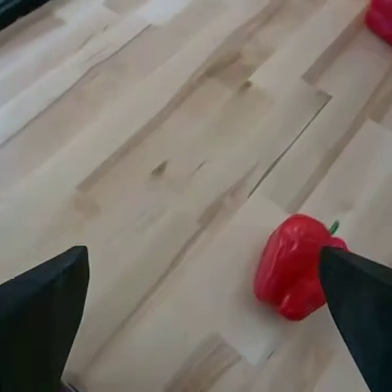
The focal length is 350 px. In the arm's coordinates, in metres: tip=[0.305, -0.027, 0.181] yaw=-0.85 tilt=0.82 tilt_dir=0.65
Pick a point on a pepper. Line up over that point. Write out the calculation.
Pepper: at (293, 267)
Where the gripper would land: (170, 334)
Gap right in the image ~ 0.086 m
Gap up in the image ~ 0.039 m
Image right, in the arm's axes = (cos(yaw), sin(yaw)) = (cos(-0.85), sin(-0.85)) = (0.660, -0.751)
Image up, in the arm's axes = (-sin(yaw), cos(yaw)) = (0.751, 0.660)
Move = gap right * image right + gap up * image up = 0.086 * (0.660, -0.751) + 0.039 * (0.751, 0.660) = (0.086, -0.039) m
New position = tip + move = (0.305, -0.027) + (0.086, -0.039) = (0.391, -0.066) m
Length of the move = sqrt(0.086**2 + (-0.039)**2) = 0.094 m
Lined up before moving (within 0.02 m)? 0.094 >= 0.02, so no
